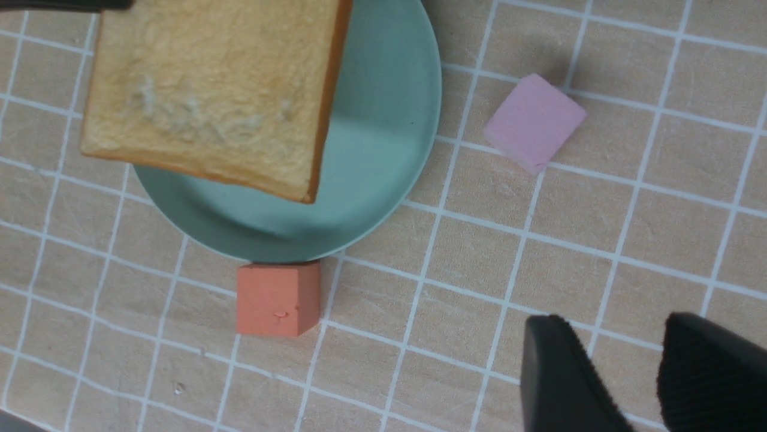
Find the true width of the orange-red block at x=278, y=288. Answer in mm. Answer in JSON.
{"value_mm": 45}
